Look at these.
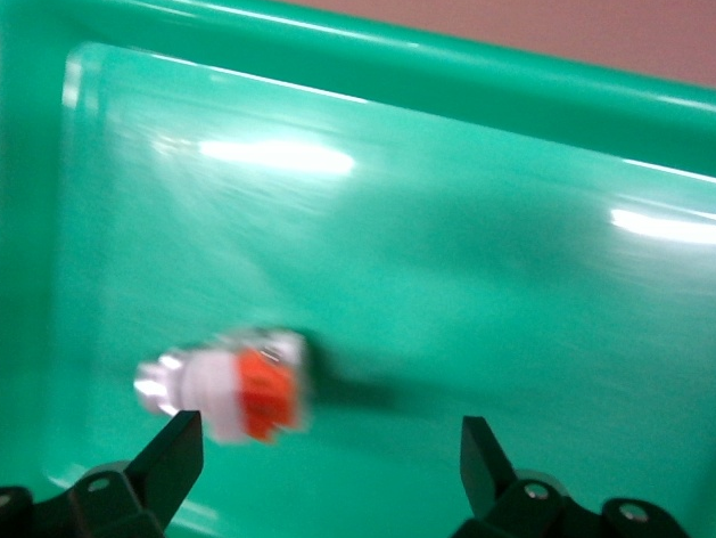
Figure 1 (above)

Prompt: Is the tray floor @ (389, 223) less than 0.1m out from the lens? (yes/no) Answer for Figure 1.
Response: no

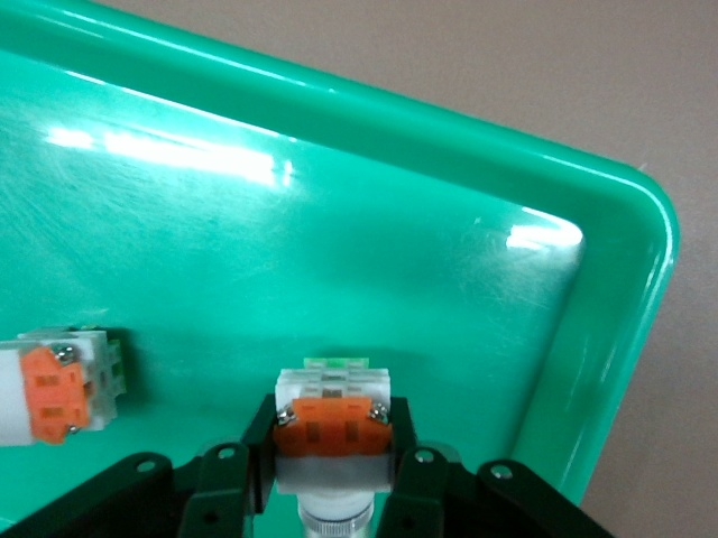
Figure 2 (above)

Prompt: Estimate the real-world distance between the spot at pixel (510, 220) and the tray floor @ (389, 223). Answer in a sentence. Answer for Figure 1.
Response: In the real scene, the spot at pixel (510, 220) and the tray floor @ (389, 223) are separated by 0.046m, point to point.

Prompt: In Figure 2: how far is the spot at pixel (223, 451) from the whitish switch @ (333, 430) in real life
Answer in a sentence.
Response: The segment joining the whitish switch @ (333, 430) and the spot at pixel (223, 451) has a length of 0.032m.

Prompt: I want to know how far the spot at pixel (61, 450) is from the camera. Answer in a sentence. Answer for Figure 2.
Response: The spot at pixel (61, 450) has a depth from the camera of 0.190m.

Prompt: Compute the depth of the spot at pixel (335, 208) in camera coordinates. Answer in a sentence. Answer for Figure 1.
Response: In camera coordinates, the spot at pixel (335, 208) has a depth of 0.177m.

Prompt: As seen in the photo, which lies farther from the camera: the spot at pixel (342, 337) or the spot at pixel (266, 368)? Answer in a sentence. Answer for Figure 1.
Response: Checking the spot at pixel (342, 337) against the spot at pixel (266, 368), the farther from the camera turns out to be the spot at pixel (342, 337).

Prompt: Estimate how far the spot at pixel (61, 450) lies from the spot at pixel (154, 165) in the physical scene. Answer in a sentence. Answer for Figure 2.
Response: The distance from the spot at pixel (154, 165) to the spot at pixel (61, 450) is 0.132m.

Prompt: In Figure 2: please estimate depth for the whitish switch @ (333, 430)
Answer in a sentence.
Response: The camera sees the whitish switch @ (333, 430) at a depth of 0.131m.

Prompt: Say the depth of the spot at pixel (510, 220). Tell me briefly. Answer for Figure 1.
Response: The scene depth at the spot at pixel (510, 220) is 0.169m.

